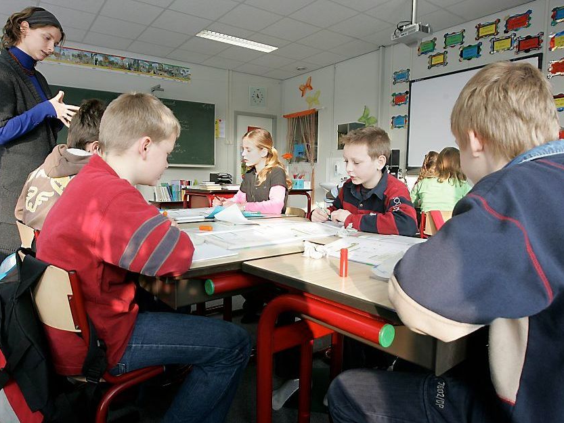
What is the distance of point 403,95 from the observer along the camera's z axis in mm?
4907

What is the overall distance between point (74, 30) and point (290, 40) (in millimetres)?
2579

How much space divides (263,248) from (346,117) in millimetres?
4835

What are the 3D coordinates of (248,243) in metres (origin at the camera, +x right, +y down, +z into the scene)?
(-0.10, 0.10, 1.18)

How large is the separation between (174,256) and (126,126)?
0.44 meters

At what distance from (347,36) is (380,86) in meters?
0.79

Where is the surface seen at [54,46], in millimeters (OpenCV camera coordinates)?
(-1004, -729, 1665)

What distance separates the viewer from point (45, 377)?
800mm

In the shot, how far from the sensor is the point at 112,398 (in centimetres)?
93

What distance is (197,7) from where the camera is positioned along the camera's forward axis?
13.0 feet

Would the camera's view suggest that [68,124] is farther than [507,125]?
Yes

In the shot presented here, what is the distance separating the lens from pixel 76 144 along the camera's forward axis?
158 cm

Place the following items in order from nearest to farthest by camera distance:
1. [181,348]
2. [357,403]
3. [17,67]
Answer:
[357,403], [181,348], [17,67]

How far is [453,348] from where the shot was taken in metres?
0.70

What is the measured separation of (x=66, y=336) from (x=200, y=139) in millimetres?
5279

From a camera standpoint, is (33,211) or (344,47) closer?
(33,211)

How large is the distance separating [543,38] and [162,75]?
4.57 meters

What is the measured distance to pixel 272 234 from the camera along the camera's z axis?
4.50ft

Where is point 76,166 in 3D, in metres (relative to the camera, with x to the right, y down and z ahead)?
(-0.72, -0.16, 1.32)

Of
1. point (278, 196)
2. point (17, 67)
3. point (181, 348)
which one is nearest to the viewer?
point (181, 348)

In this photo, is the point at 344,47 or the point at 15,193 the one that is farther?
the point at 344,47

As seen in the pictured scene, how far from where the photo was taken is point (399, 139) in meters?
4.96

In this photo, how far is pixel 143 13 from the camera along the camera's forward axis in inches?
160
